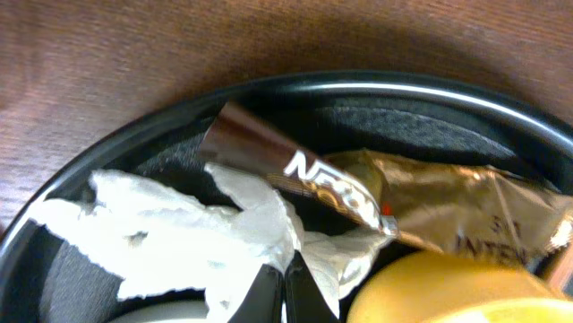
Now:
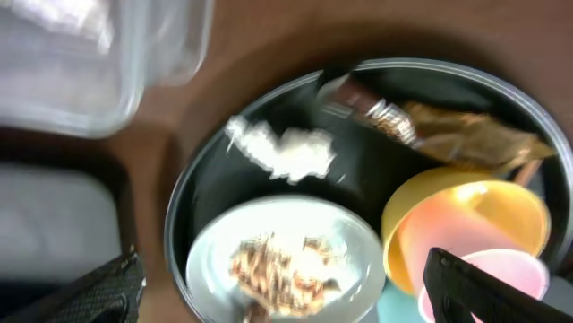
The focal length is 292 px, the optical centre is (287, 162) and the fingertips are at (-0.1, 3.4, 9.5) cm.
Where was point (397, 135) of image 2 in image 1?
[353, 209]
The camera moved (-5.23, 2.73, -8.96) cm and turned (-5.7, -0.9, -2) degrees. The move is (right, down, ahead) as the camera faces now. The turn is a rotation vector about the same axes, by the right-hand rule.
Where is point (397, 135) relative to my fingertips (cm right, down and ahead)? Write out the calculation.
In image 1: (353, 209)
Lens distortion: small
Without the rotation = (353, 209) rotated by (5.7, 0.9, 2) degrees = (356, 182)
Disparity in y = 182 − 135 = 47 px
Pixels from centre = 182 − 162 = 20 px
Depth = (focal length × move down − pixels from centre × move ahead) ÷ disparity = (292 × 2.73 − 20 × (-8.96)) ÷ 47 = (797.16 − (-179.2)) ÷ 47 = 976.36 ÷ 47 = 20.8 cm
Right of the camera = (x − centre x) × depth ÷ focal length = (397 − 287) × 20.8 ÷ 292 = 7.8 cm
Down from the camera = (y − centre y) × depth ÷ focal length = (135 − 162) × 20.8 ÷ 292 = -1.9 cm
From the fingertips = (right, down, depth) − fingertips = (7.8, -1.9, 20.8) − (-0.1, 3.4, 9.5) = (7.9, -5.3, 11.3) cm
Between the fingers? no
